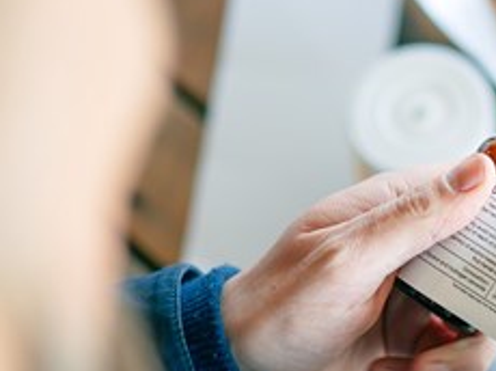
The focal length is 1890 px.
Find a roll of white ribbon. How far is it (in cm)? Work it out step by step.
Location: (421, 108)
Edges: (350, 134), (488, 85)
Span in the image = sqrt((488 - 350)^2 + (134 - 85)^2) = 146 px
Actual span: about 7.2 cm
Depth = focal length * actual span / span in the image = 1890 * 7.2 / 146 = 93.2 cm
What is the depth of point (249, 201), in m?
1.012
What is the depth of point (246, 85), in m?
1.038
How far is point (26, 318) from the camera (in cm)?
57.0
